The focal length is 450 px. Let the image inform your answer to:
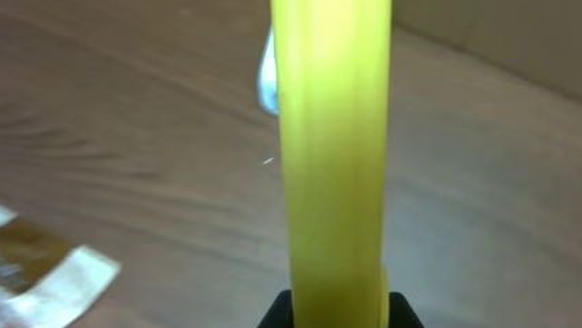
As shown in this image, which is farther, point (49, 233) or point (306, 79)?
point (49, 233)

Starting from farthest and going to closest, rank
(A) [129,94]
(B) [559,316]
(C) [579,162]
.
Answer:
(A) [129,94], (C) [579,162], (B) [559,316]

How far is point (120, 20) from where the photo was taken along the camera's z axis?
508 millimetres

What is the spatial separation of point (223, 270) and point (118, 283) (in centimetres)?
9.3

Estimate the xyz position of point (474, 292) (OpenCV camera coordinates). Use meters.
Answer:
(0.167, 0.117, 0.391)

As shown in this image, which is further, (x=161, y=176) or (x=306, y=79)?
(x=161, y=176)

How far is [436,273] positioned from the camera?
39.9 cm

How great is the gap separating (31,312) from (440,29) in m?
0.45

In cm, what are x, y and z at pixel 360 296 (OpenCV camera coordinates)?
(1.1, 2.0, 6.8)

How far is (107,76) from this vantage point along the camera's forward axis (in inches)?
19.20

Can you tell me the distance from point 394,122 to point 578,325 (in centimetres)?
25.1

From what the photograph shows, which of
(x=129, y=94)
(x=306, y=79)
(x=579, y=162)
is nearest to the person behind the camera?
(x=306, y=79)

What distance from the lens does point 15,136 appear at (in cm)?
47.5

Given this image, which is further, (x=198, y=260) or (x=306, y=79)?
(x=198, y=260)

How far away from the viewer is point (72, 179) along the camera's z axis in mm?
456

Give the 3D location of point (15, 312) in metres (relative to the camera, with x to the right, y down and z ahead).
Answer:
(-0.216, 0.117, 0.386)

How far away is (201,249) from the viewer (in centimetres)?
42.5

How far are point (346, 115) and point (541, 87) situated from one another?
468 mm

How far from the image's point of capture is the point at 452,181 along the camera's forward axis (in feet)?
1.39

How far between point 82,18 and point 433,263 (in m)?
0.45

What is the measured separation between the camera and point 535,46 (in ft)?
1.30

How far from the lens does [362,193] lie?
6.2cm

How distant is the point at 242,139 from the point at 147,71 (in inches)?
5.05
